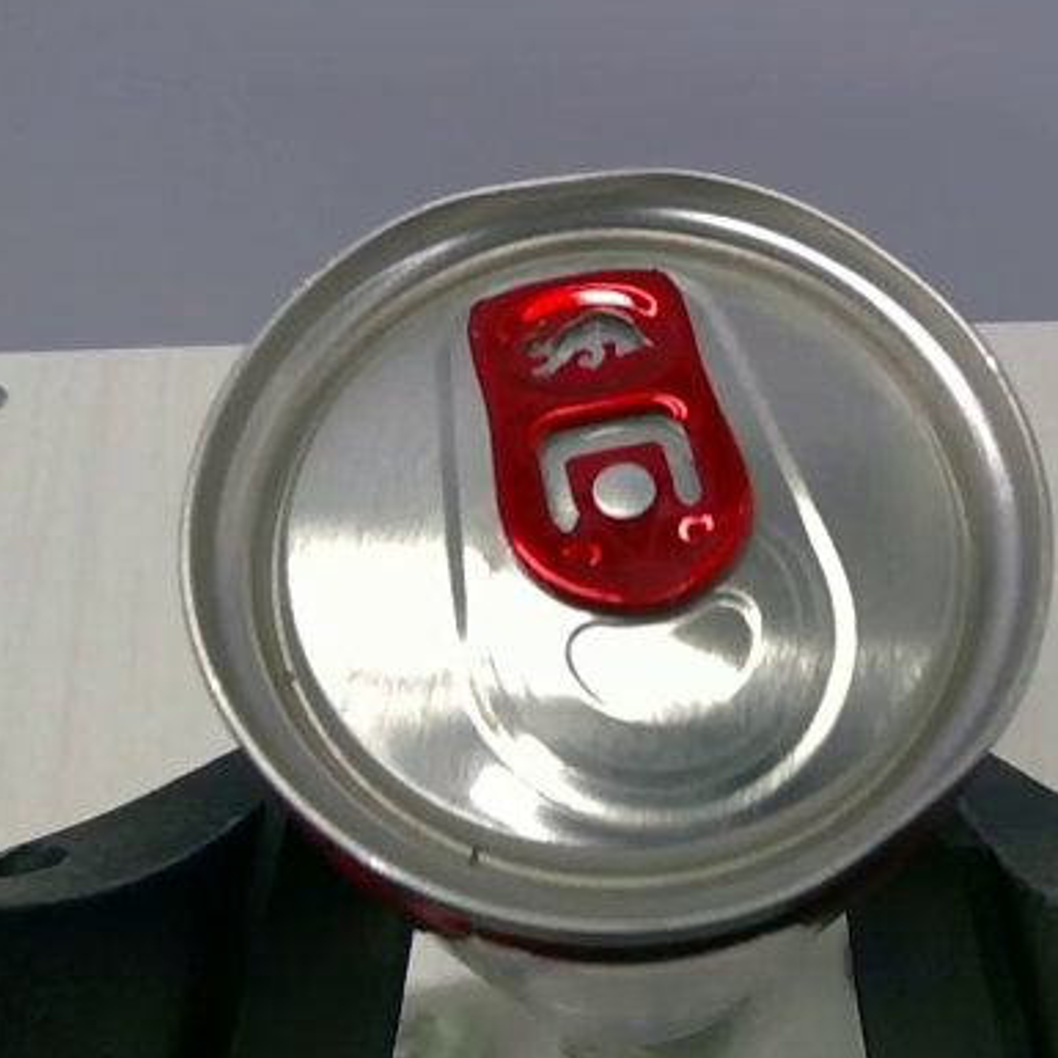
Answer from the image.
Operator: Compared to 30 millimetres, is the raised can at pixel column 614, row 550 wider? Yes or no? If something is missing from the image, reply 'NOT_FOUND'.
Robot: Yes.
